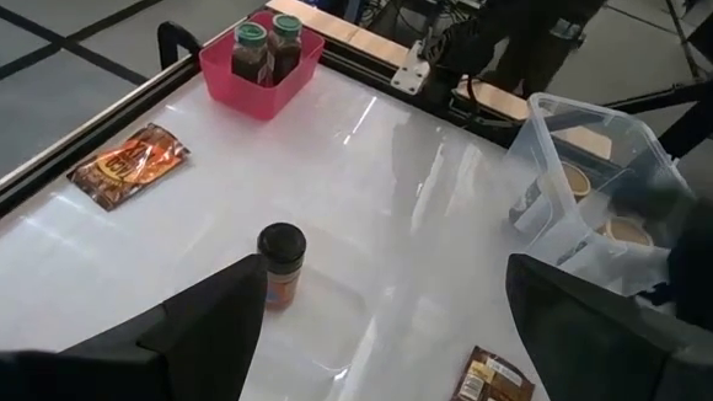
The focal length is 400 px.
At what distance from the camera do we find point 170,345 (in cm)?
6.0

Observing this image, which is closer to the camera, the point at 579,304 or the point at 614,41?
the point at 579,304

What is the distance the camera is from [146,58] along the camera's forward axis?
1.948 meters

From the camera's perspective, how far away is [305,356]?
0.408 meters

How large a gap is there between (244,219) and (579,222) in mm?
380

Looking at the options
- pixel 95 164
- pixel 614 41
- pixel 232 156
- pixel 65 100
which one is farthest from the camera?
pixel 614 41

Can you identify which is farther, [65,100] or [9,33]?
[9,33]

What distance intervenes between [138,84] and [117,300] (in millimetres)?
1738

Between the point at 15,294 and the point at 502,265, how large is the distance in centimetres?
55.5

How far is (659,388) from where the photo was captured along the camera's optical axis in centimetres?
6.0

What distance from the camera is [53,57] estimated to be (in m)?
1.806

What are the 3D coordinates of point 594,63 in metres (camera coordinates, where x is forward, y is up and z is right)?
(2.952, 1.018, 1.765)

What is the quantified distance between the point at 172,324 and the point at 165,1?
2.742 meters

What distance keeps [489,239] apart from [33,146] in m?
1.700

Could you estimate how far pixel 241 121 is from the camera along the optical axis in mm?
599

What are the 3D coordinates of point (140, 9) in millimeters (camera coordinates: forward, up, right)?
(2199, 1064, -1201)

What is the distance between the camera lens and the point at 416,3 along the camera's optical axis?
8.117 feet

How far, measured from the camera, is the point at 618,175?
63.1 cm

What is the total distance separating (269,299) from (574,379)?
374mm

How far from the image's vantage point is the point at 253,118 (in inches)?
23.97

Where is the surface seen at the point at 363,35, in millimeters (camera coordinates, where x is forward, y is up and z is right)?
(839, 347, 14)

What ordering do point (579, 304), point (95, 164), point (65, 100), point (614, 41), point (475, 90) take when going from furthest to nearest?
point (614, 41) → point (65, 100) → point (475, 90) → point (95, 164) → point (579, 304)

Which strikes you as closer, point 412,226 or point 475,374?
point 475,374
